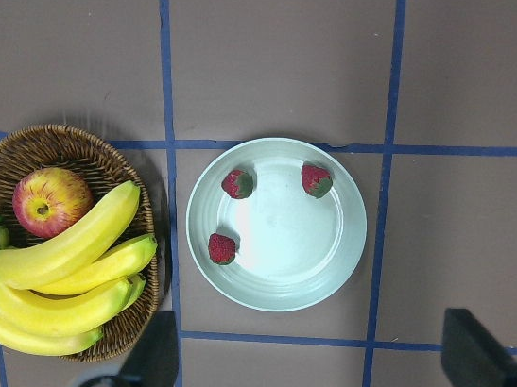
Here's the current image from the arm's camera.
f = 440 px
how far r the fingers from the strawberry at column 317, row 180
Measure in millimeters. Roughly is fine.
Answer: ~300 mm
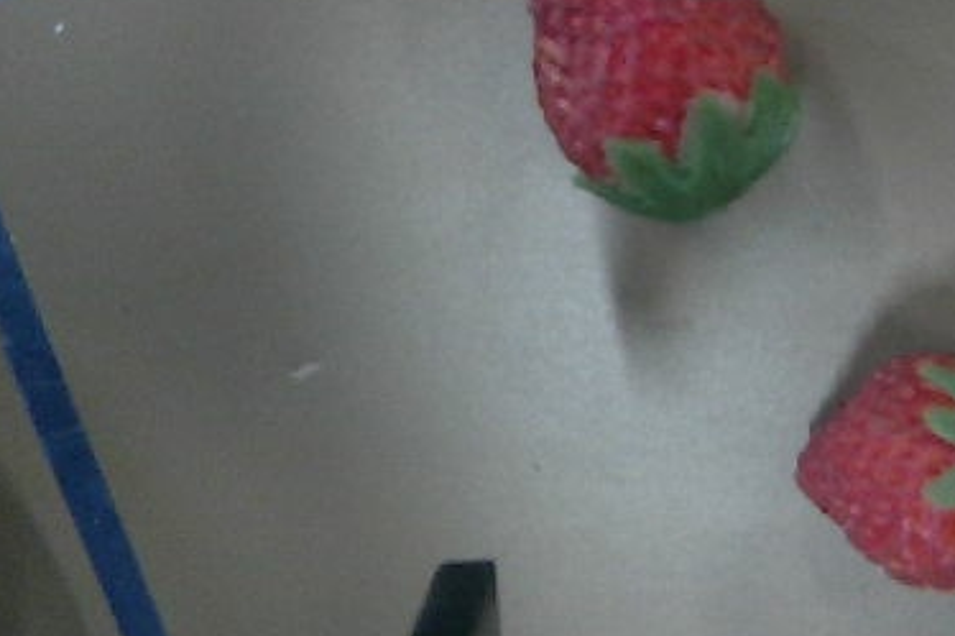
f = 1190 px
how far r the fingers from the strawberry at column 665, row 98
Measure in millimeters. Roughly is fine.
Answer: ~71 mm
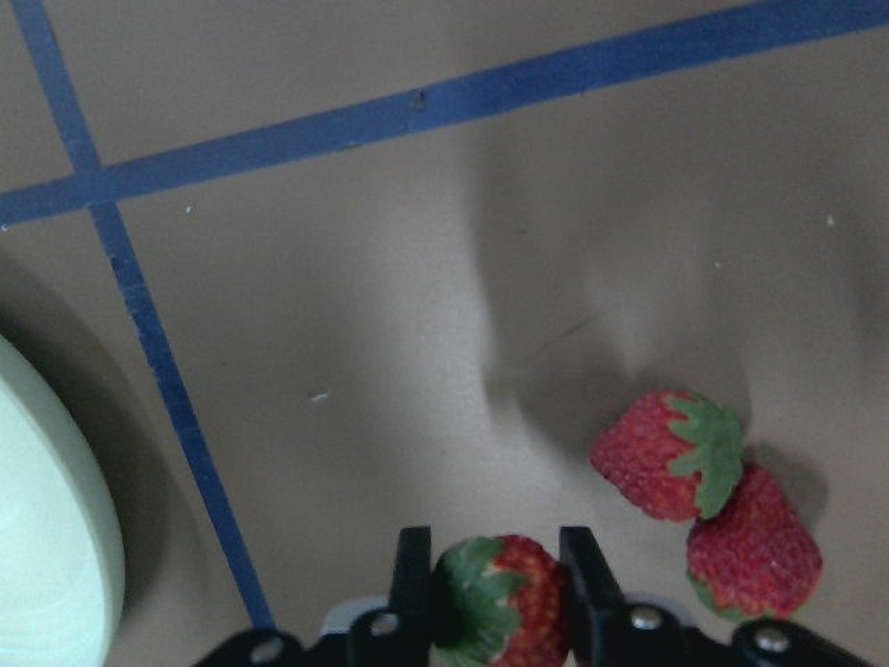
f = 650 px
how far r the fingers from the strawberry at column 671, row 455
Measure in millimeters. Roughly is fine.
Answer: ~52 mm
